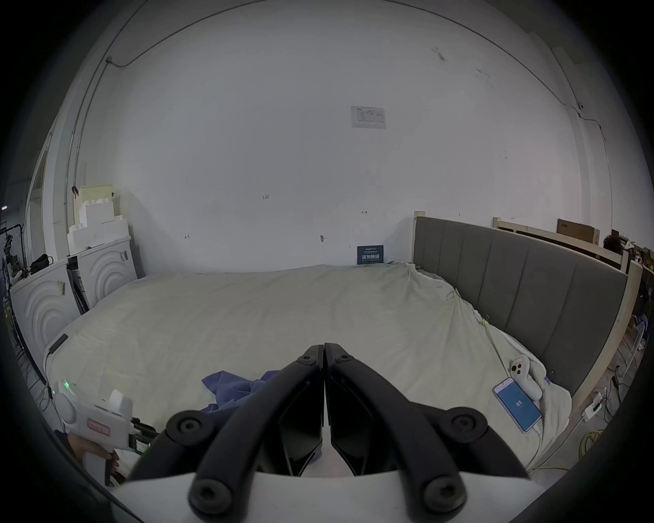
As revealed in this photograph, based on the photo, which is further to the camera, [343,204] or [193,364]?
[343,204]

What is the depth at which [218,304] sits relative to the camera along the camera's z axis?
2.396 feet

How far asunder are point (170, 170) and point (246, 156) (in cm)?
65.1

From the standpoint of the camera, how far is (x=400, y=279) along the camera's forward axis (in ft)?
2.90

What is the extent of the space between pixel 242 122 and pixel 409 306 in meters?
1.41

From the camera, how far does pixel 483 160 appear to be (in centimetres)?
106.5

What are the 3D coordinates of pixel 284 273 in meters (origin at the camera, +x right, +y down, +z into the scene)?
(-0.251, 0.067, 1.105)

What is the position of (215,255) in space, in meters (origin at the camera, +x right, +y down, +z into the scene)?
(-0.775, -0.045, 1.203)

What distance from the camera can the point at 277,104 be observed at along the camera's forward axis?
3.105 feet

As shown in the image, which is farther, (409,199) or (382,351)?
(409,199)

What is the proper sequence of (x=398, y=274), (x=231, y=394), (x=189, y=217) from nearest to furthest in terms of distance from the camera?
1. (x=231, y=394)
2. (x=398, y=274)
3. (x=189, y=217)

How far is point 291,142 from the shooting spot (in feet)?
3.38

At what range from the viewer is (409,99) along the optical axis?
37.45 inches

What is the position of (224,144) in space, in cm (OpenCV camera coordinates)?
(-67.1, -76.7, 100.2)

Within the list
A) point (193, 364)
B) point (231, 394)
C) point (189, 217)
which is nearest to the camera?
point (231, 394)

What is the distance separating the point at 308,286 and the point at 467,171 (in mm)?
1396

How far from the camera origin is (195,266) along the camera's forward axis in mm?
1216

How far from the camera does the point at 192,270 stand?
1.22 m

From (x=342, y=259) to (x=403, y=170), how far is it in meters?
0.71

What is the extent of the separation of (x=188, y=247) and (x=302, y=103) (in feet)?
4.14

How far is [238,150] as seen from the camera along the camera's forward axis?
1023 millimetres

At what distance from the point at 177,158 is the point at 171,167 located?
0.266ft

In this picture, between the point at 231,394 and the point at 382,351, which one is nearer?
the point at 231,394
